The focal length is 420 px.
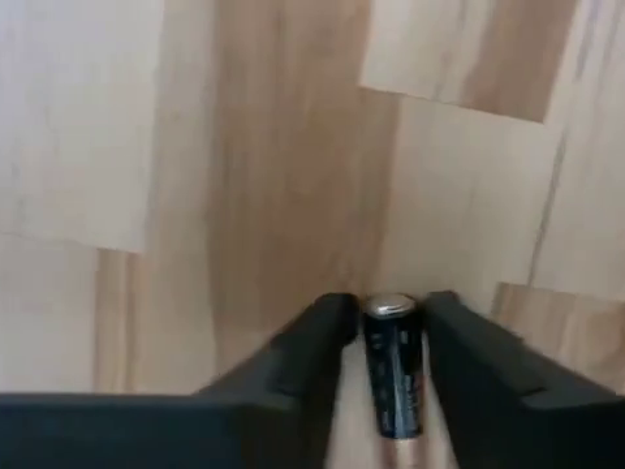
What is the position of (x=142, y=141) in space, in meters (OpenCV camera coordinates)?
(-0.035, -0.019, 0.090)

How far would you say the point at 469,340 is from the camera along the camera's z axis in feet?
0.245

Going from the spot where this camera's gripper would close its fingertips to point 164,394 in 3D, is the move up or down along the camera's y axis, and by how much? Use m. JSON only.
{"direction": "down", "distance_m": 0.020}

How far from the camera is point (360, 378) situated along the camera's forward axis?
0.103 metres

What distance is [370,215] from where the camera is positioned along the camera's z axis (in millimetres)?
93

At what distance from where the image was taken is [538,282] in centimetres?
9.7

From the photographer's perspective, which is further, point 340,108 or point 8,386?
point 8,386

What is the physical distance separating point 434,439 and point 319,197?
7.3 centimetres

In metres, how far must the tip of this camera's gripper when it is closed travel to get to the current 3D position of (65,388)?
0.082

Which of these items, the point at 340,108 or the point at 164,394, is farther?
the point at 164,394

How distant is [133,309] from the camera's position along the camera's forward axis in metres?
0.102

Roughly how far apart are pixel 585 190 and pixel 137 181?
3.88 inches

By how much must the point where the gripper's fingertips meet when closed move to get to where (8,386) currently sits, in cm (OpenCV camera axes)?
(-9.4, 1.7, 0.1)

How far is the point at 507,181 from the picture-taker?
9.0 centimetres

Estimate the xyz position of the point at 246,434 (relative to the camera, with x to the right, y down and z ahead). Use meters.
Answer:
(-0.006, 0.017, 0.036)

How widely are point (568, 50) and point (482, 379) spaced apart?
68 mm

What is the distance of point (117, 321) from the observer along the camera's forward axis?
0.336 ft

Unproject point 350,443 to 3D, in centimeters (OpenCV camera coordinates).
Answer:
(1.0, 5.6, 11.1)

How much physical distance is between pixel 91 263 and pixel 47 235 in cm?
1.1

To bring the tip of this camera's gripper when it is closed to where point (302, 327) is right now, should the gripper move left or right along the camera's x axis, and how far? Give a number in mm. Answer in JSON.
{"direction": "left", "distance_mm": 21}

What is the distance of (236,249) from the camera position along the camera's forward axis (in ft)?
0.316

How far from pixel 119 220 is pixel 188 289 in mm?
21

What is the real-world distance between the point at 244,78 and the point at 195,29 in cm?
1.3

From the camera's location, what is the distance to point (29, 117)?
0.090 m
